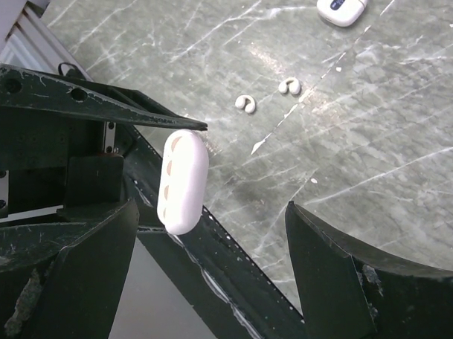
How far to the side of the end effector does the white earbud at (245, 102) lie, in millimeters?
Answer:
right: 38
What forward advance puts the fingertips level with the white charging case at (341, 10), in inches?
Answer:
11.3
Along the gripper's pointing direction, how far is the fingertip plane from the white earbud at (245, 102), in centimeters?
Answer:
25.4
